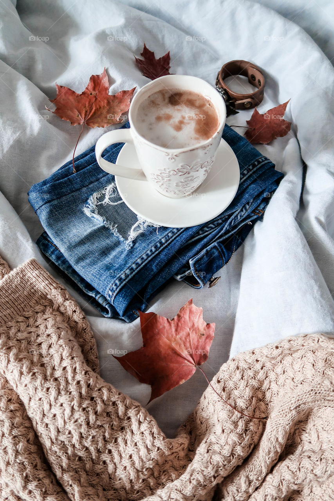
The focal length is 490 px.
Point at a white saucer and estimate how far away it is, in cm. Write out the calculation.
Position in the image: (186, 205)
Endpoints: (121, 196), (237, 187)
Apparent span = √((237 - 121)² + (196 - 187)²) = 116 px
Real span ≈ 12.9 cm
Distance = focal length · real span / apparent span = 490 · 12.9 / 116 = 54.5 cm
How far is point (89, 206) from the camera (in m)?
0.560
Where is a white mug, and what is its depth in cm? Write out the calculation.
Position in the image: (161, 159)
Endpoints: (137, 180), (212, 87)
Apparent span = √((212 - 137)² + (180 - 87)²) = 119 px
Real span ≈ 12.0 cm
Distance = focal length · real span / apparent span = 490 · 12.0 / 119 = 49.4 cm
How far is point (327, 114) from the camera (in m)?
0.594
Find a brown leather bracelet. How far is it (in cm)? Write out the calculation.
Position in the image: (235, 96)
Endpoints: (239, 59), (241, 109)
Apparent span = √((241 - 239)² + (109 - 59)²) = 50 px
Real span ≈ 6.5 cm
Distance = focal length · real span / apparent span = 490 · 6.5 / 50 = 63.7 cm
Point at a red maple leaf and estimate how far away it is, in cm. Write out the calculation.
Position in the image: (92, 105)
Endpoints: (48, 110), (132, 96)
Apparent span = √((132 - 48)² + (110 - 96)²) = 85 px
Real span ≈ 10.5 cm
Distance = focal length · real span / apparent span = 490 · 10.5 / 85 = 60.5 cm
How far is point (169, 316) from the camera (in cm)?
54.6
